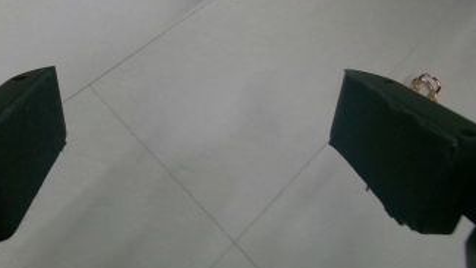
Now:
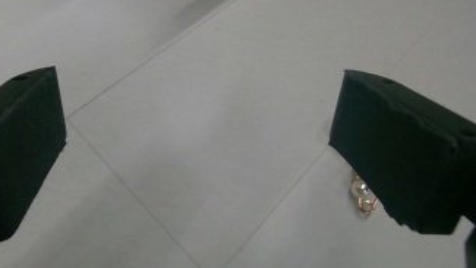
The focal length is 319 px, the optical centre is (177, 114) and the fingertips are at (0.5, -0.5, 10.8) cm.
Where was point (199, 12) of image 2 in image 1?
out of view
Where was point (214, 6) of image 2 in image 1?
out of view
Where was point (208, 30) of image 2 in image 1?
out of view
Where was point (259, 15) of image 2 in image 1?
out of view
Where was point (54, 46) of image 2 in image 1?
[76, 15]
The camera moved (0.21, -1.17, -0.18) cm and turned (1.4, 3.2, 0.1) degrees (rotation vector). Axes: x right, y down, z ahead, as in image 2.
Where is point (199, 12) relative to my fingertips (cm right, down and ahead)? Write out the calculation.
Match in image 1: out of view, so can't triangulate
Depth by eye ≈ 18.4 cm
Right of the camera = (x - centre x) * depth / focal length = (199 - 177) * 18.4 / 319 = 1.3 cm
Down from the camera = (y - centre y) * depth / focal length = (12 - 114) * 18.4 / 319 = -5.9 cm
Offset = (right, down, depth) - fingertips = (1.3, -5.9, 18.4) - (0.5, -0.5, 10.8) = (0.8, -5.4, 7.6) cm
If I closed now, would that point be between the fingertips? no
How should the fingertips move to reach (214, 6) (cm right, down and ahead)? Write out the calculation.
Match in image 1: out of view, so can't triangulate
Depth by eye ≈ 18.7 cm
Right of the camera = (x - centre x) * depth / focal length = (214 - 177) * 18.7 / 319 = 2.2 cm
Down from the camera = (y - centre y) * depth / focal length = (6 - 114) * 18.7 / 319 = -6.3 cm
Offset = (right, down, depth) - fingertips = (2.2, -6.3, 18.7) - (0.5, -0.5, 10.8) = (1.7, -5.8, 7.9) cm
If I closed now, would that point be between the fingertips? no
